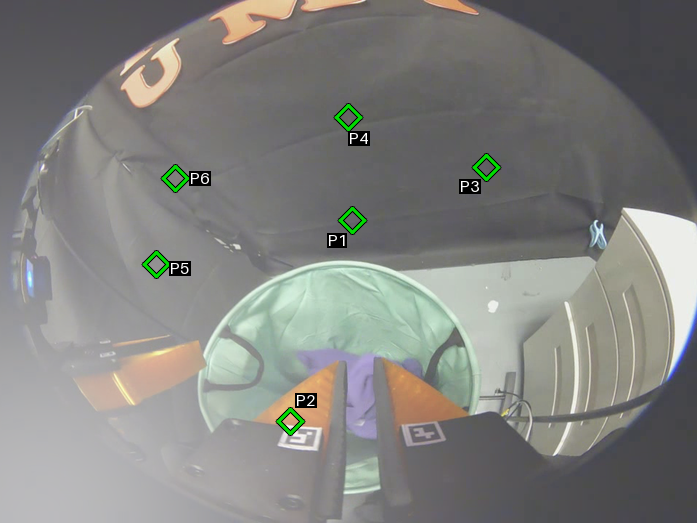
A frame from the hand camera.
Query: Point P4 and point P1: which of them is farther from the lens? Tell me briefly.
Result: Point P1, by depth.
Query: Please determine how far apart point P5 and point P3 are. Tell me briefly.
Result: Best guess: 1143 millimeters.
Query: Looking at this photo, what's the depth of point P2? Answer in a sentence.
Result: Point P2 sits about 76 millimeters away.
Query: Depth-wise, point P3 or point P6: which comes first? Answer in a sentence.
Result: Point P3 is closest.
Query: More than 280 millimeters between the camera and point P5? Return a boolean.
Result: true
